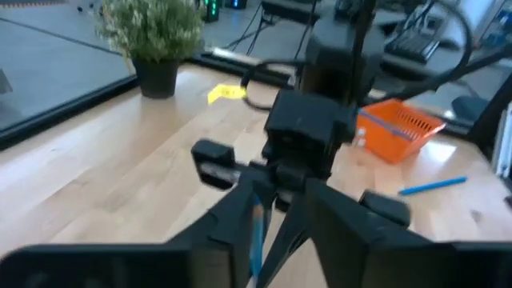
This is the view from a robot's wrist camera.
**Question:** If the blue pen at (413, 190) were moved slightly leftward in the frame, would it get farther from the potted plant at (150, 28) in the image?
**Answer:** no

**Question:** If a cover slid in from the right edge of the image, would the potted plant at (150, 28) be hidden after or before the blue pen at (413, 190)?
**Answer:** after

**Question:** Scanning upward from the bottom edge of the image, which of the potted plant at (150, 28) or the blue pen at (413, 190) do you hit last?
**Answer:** the potted plant

